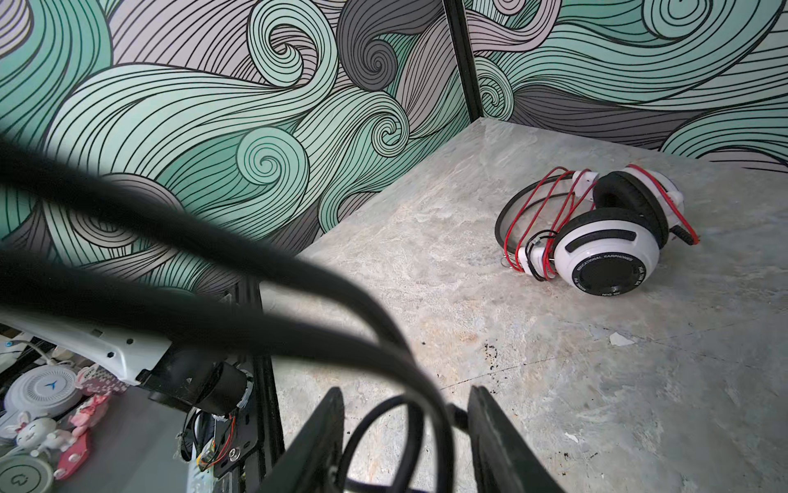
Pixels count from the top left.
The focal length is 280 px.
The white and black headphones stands 10.0 cm high.
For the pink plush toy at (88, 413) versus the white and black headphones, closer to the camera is the white and black headphones.
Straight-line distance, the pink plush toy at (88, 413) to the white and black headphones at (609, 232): 90.4 cm.
